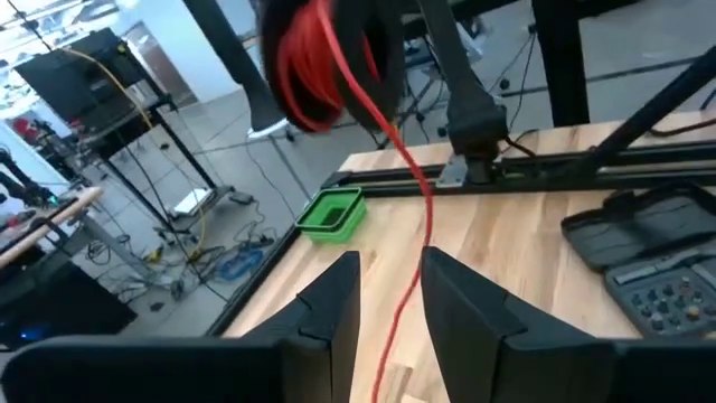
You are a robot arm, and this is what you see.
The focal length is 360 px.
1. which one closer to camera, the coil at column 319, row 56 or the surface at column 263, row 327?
the surface at column 263, row 327
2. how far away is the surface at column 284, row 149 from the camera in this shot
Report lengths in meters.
3.690 m
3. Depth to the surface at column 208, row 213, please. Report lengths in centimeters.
318.1 cm
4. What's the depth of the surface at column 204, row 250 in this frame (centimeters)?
267.9 cm
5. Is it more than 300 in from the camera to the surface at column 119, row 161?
nope
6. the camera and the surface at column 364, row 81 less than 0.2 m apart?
yep
